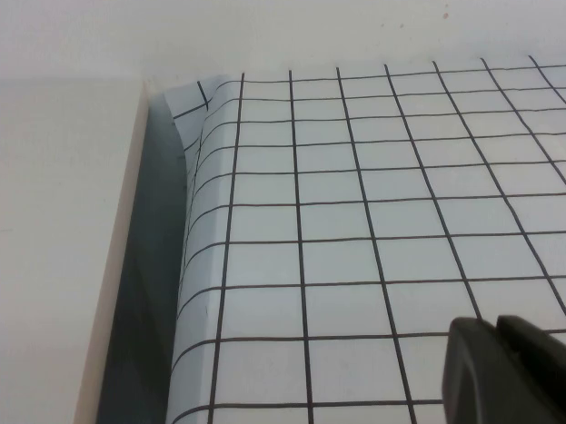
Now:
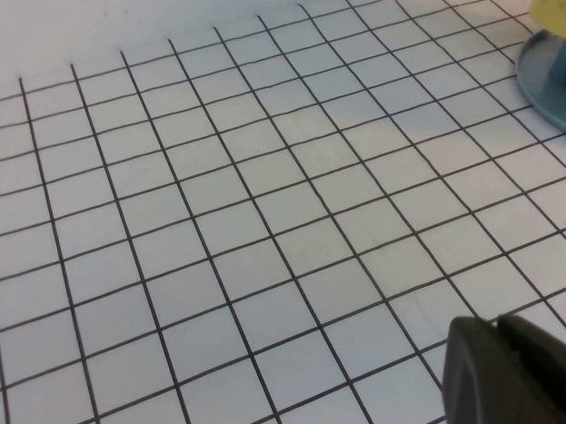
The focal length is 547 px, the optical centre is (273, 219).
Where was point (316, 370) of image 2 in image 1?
hidden
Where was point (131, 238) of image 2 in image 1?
[367, 201]
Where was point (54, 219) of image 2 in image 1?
[298, 172]
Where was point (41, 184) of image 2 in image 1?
[291, 145]
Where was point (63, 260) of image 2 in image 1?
[299, 204]
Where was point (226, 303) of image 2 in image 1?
[461, 279]
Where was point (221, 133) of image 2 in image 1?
[475, 138]
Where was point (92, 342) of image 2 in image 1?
[313, 274]
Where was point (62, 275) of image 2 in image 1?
[296, 215]
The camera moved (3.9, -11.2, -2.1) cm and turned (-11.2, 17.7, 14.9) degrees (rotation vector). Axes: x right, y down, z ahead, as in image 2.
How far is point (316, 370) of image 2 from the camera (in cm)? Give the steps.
Same point in image 1: hidden, so can't triangulate
Depth by eye ≈ 36.1 cm
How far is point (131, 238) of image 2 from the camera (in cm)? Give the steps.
Same point in image 1: (367, 201)
Lens distortion: small
Without the rotation = (367, 201) rotated by (11.2, -17.7, -14.9) degrees = (176, 90)
Shift in y = 90 - 238 = -148 px
Pixels from centre = 90 - 219 = -129 px
Depth = (focal length · move down - pixels from centre · move ahead) / shift = (547 · (-11.2) - (-129) · (-2.1)) / (-148) = (-6126.4 - 270.9) / (-148) = -6397.3 / (-148) = 43.2 cm
